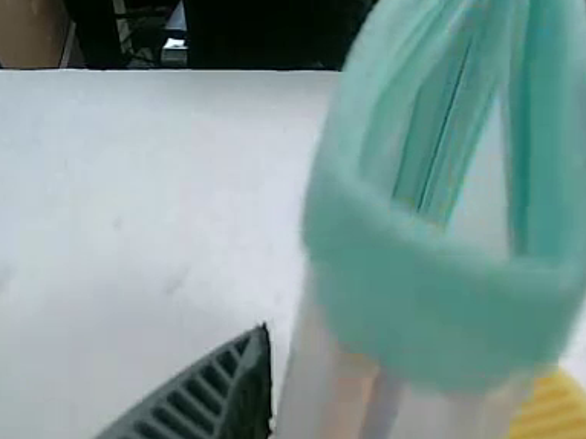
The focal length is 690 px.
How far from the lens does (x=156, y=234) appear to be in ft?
1.21

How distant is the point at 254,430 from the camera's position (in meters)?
0.12

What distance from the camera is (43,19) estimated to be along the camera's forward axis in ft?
3.90

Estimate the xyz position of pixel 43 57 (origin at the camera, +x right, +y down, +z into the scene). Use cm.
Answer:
(-41.6, -27.1, 116.7)

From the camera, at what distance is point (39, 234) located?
36.5cm

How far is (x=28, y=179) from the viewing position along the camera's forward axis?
0.40 meters

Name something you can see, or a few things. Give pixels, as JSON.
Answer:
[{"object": "mint-green zip band", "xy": [436, 297]}]

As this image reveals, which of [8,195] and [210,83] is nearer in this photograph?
[8,195]

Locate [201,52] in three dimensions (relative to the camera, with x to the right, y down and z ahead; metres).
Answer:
(-0.092, -0.167, 0.691)

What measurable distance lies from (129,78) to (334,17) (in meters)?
0.22

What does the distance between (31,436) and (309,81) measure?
30.3 centimetres

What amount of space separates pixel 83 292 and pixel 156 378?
6.5 centimetres

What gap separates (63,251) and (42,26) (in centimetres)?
93.9

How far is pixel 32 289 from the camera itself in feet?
1.10

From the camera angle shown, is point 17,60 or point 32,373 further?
point 17,60

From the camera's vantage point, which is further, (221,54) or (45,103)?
(221,54)

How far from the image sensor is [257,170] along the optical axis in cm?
41.1

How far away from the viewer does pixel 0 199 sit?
38.5cm
